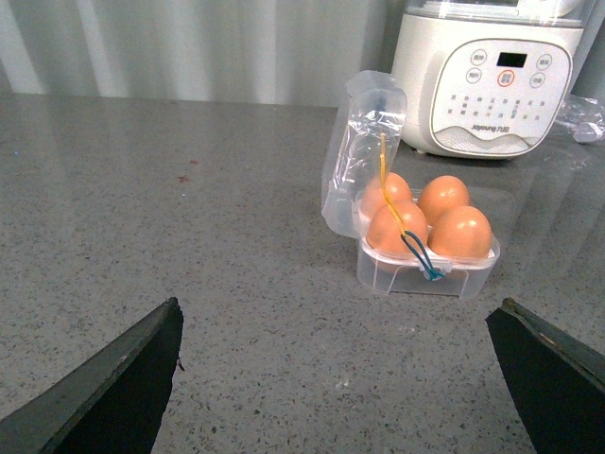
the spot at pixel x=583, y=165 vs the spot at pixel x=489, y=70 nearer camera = spot at pixel x=489, y=70
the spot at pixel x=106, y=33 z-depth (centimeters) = 64.8
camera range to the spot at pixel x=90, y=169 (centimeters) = 43.6
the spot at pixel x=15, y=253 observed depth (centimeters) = 29.5
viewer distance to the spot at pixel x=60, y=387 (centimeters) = 6.8
